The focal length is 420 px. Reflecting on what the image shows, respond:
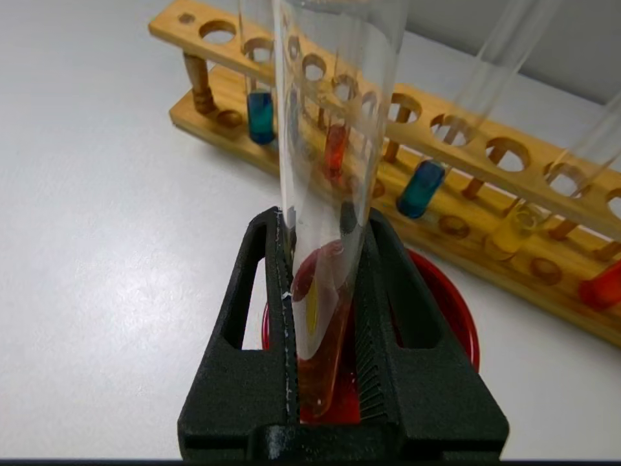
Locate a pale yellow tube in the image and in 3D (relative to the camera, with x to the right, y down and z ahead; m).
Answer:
[513,233], at (0.117, 0.001, 0.252)

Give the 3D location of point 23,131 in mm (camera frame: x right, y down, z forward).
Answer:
(-218, -77, 305)

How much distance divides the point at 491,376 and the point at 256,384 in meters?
0.205

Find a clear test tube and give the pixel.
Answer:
(331, 129)

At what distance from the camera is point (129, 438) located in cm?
20.6

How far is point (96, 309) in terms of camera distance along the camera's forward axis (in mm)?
239

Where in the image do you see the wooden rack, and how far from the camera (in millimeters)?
(447, 129), 223 millimeters

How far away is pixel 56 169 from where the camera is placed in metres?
0.289

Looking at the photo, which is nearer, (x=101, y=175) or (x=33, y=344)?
(x=33, y=344)

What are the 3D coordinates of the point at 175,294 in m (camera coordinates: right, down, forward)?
(-0.082, 0.037, 0.250)

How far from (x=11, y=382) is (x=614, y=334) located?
0.339 meters

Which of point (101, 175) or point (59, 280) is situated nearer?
point (59, 280)

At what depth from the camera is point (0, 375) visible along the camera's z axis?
8.40 inches

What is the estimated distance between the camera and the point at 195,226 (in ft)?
0.909

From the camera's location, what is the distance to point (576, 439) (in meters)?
0.232

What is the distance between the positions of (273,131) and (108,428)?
8.17 inches

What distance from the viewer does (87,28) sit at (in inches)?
14.82

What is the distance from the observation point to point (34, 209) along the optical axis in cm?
27.0

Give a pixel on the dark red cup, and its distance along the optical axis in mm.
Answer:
(447,291), 170 mm

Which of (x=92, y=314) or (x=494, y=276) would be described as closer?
(x=92, y=314)

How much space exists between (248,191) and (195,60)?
3.64 inches
